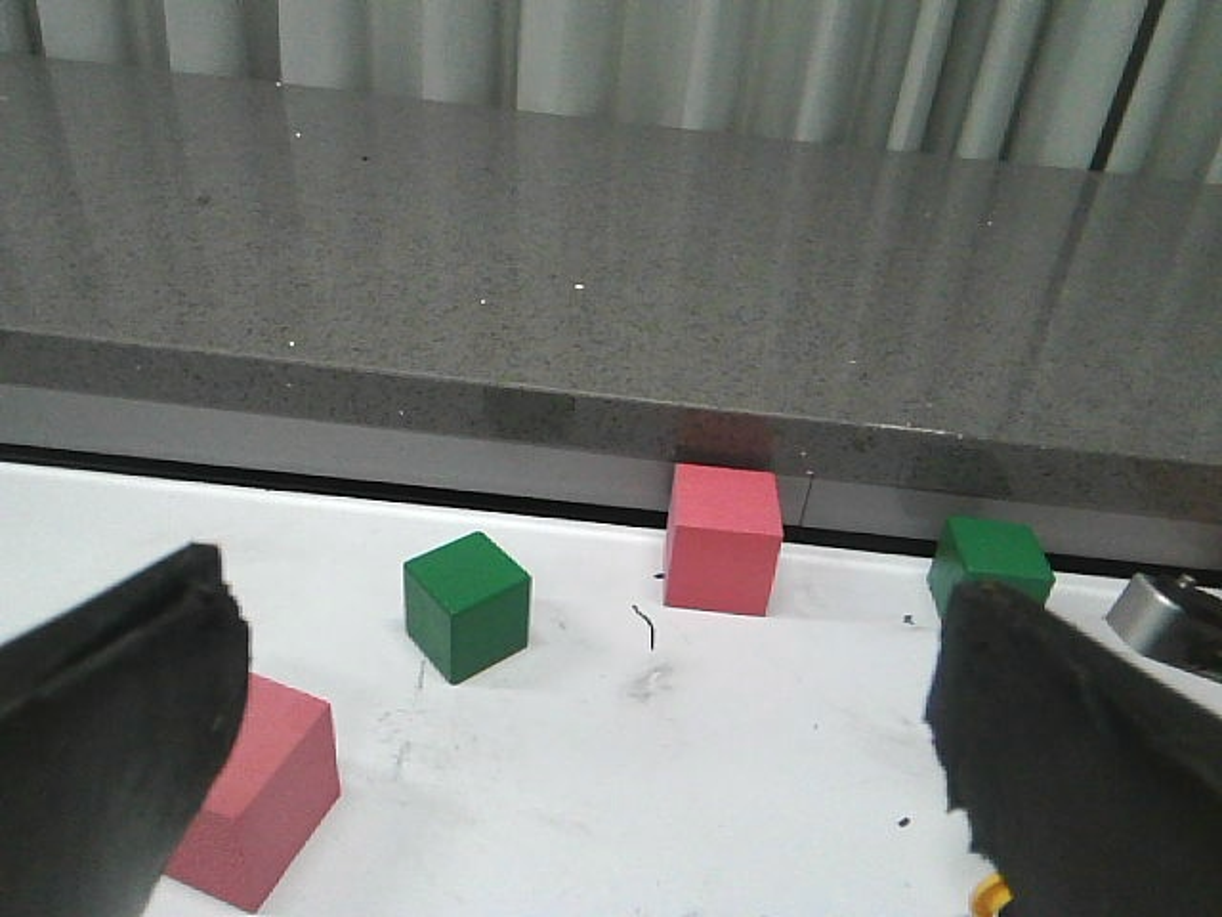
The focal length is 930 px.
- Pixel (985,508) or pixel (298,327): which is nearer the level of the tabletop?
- pixel (985,508)
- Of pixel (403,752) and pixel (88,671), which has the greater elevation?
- pixel (88,671)
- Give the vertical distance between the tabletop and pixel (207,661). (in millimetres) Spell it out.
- three hundred ten millimetres
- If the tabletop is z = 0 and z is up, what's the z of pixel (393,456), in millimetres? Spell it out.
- twenty-nine millimetres
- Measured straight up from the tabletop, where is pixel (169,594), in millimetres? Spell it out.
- three hundred eighteen millimetres
